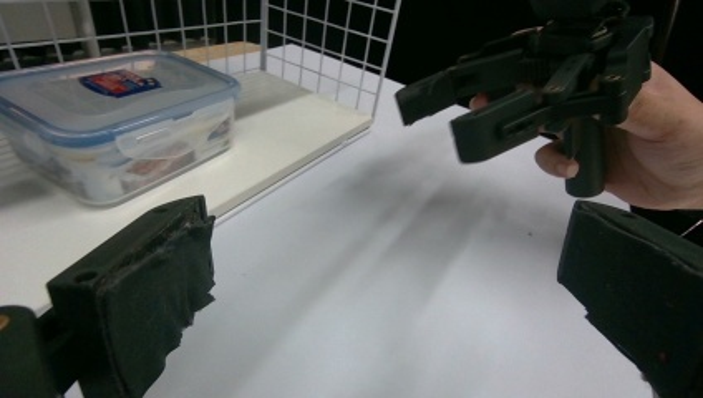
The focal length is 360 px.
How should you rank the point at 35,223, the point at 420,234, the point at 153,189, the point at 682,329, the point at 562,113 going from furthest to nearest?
the point at 420,234, the point at 153,189, the point at 35,223, the point at 562,113, the point at 682,329

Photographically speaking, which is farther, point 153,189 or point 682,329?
point 153,189

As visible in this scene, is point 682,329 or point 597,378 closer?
point 682,329

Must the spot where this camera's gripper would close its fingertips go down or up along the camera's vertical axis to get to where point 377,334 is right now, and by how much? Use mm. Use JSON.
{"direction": "down", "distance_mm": 64}

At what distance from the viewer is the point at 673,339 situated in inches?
2.55

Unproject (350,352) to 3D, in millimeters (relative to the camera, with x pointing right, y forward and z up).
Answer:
(0, 180, -77)

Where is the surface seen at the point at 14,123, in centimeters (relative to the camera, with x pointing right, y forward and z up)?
(-17.0, 18.0, 3.8)

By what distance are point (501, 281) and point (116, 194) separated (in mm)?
244

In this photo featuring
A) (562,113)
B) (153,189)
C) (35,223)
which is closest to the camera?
(562,113)

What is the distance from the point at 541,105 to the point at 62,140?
0.753 feet

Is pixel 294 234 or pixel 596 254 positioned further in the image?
pixel 294 234

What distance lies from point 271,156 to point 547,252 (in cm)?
22.6

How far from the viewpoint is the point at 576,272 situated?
8.5 cm

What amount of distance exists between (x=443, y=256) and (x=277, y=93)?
0.24 meters

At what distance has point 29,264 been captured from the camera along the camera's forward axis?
17.0 cm

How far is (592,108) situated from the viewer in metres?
0.16

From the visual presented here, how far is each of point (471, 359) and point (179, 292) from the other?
0.16 metres

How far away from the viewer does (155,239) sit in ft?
0.22

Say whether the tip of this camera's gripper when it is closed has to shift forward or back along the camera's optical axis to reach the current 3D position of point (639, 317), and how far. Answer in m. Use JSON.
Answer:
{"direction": "back", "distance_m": 0.043}

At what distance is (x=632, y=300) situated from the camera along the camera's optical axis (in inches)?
2.84

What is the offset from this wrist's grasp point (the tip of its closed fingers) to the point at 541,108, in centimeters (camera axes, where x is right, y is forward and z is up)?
(7.8, 5.1, 4.9)

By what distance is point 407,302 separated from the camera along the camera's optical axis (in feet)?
0.69

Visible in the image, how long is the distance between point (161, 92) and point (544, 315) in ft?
0.90

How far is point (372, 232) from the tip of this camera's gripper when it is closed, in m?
0.14

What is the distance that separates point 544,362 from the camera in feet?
0.64

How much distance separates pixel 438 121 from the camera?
0.44 m

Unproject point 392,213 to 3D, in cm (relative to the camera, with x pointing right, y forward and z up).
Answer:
(3.1, 27.8, -1.1)
